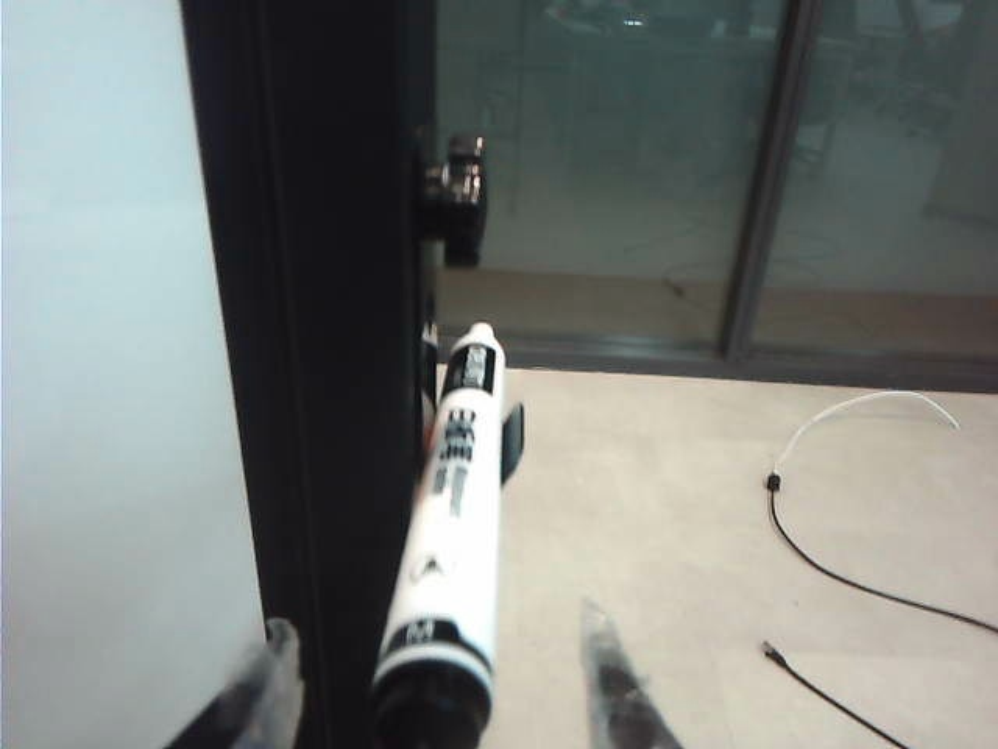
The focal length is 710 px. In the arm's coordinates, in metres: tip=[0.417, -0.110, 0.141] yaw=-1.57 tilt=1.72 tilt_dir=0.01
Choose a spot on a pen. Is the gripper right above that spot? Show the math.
Pen: at (449, 546)
Where the gripper would land: (441, 648)
Error right in the picture ≈ 0.000 m
Error up in the picture ≈ 0.013 m
Picture right, in the arm's axes = (cos(yaw), sin(yaw)) = (cos(-1.57), sin(-1.57)) = (0.001, -1.000)
Picture up, in the arm's axes = (-sin(yaw), cos(yaw)) = (1.000, 0.001)
Move = error right · picture right + error up · picture up = 0.000 · (0.001, -1.000) + 0.013 · (1.000, 0.001) = (0.013, 0.000) m
Goal = tip + move = (0.417, -0.110) + (0.013, 0.000) = (0.430, -0.110) m
Length of the move = √(0.013² + 0.000²) = 0.013 m
Lined up (within 0.02 m)? 0.013 < 0.02, so yes
